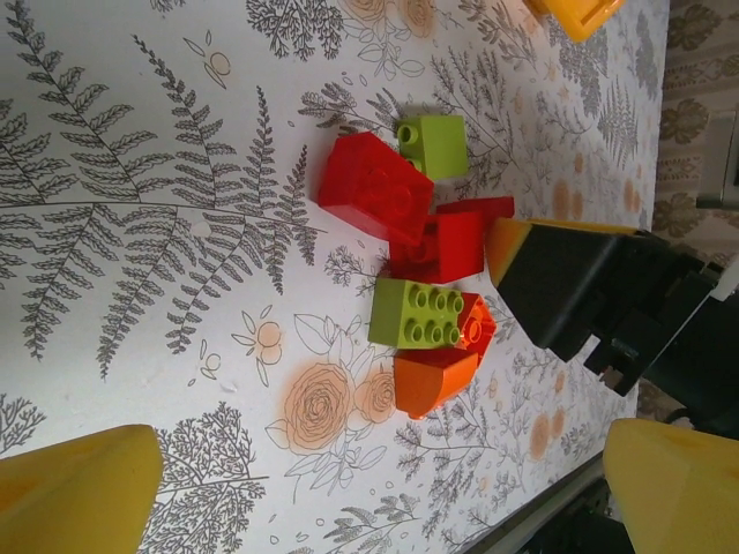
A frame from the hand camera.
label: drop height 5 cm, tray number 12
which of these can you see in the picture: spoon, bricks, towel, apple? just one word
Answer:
bricks
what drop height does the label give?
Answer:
5 cm
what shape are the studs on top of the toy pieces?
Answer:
round, like little cylinders
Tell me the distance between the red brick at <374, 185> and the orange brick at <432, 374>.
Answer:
Roughly 0.096 m
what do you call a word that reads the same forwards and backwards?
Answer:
a palindrome
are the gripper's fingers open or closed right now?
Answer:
they're open
